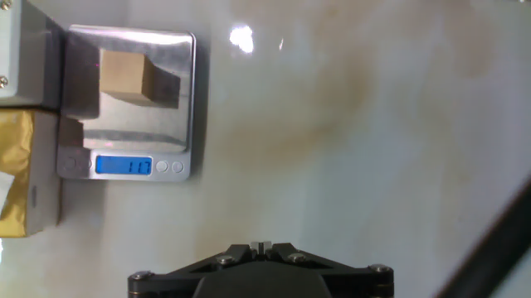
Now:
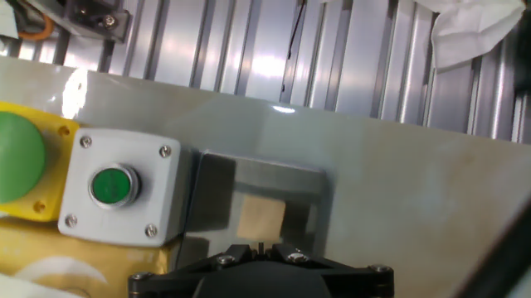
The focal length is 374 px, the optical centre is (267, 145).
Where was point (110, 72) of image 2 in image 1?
out of view
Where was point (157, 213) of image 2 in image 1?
[4, 62]
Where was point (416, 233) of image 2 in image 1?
[291, 85]
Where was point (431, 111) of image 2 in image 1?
out of view
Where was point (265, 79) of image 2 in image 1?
out of view
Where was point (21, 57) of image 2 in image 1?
out of view
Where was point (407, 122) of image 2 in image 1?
out of view
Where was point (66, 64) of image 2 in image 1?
out of view
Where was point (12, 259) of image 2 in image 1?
out of view
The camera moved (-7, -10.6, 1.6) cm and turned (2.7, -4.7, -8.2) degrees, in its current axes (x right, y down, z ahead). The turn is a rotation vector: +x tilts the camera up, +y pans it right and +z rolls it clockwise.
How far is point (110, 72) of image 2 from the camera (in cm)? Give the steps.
Same point in image 1: out of view, so can't triangulate
Estimated depth ≈ 32.6 cm
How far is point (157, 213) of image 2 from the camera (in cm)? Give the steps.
Same point in image 1: (4, 62)
Lens distortion: small
With the camera's turn undone = (4, 62) rotated by (-2.7, 4.7, 8.2) degrees = (62, 52)
Disparity in y = 52 − 213 = -161 px
Pixels from centre = 52 − 145 = -93 px
Depth = (focal length × move down − pixels from centre × move ahead) ÷ disparity = (374 × (-10.6) − (-93) × 1.6) ÷ (-161) = (-3964.4 − (-148.8)) ÷ (-161) = -3815.6 ÷ (-161) = 23.7 cm
